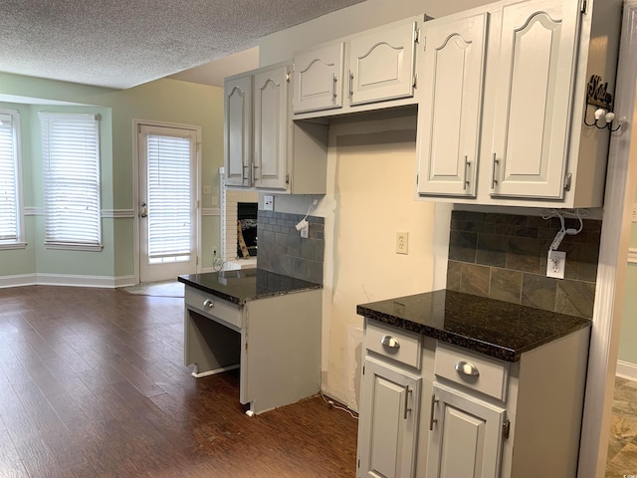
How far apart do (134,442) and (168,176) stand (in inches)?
175

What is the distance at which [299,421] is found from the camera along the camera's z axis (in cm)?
280

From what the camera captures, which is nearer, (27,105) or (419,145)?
(419,145)

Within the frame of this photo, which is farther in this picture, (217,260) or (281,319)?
(217,260)

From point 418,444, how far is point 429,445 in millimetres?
74

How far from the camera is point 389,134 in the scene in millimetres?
2596

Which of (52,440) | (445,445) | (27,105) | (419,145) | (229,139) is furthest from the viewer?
(27,105)

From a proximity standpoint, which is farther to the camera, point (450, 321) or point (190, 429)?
point (190, 429)

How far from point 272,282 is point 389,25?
5.60 ft

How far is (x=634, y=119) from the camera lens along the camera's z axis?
69.2 inches

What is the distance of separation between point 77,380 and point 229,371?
104cm

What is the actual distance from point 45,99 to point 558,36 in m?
5.59

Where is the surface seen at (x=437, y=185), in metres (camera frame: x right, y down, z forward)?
(0.51, -0.23, 2.01)

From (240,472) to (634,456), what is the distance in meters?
2.11

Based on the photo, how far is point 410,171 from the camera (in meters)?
2.52

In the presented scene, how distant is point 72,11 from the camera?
118 inches

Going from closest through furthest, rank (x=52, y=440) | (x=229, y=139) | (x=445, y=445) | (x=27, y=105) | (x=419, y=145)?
(x=445, y=445)
(x=419, y=145)
(x=52, y=440)
(x=229, y=139)
(x=27, y=105)

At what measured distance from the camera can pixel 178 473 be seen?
2277mm

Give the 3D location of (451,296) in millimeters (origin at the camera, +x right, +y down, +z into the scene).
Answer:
(629, 271, 2227)

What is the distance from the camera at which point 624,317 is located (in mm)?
3629

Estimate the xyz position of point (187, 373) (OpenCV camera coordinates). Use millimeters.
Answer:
(-965, 994, 3465)

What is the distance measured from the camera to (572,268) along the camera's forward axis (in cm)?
192

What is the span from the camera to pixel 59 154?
5.91 meters
